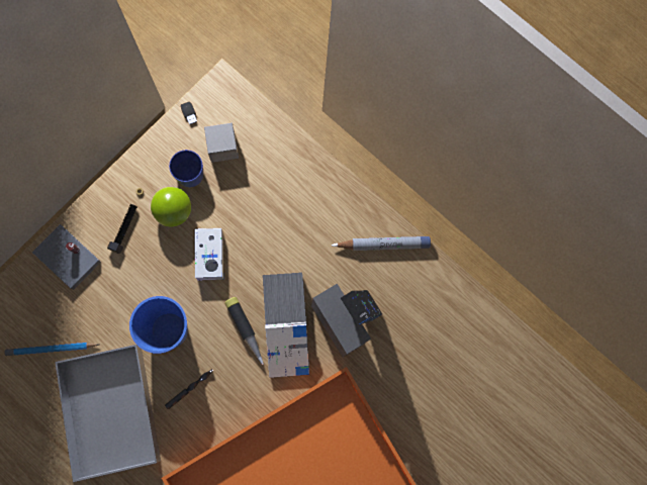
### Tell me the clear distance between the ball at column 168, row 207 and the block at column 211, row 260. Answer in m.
0.018

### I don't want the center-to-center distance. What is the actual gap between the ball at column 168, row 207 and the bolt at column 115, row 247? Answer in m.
0.026

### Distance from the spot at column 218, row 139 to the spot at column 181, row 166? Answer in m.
0.072

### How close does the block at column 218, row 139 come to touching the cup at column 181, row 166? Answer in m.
0.012

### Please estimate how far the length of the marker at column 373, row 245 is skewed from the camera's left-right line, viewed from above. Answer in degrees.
2

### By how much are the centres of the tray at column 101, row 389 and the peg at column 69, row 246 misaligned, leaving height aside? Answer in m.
0.231

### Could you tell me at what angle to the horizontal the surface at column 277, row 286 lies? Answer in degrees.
0

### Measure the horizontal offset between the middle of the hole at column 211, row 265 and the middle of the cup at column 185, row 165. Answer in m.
0.146

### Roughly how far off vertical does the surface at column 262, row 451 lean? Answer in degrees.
90

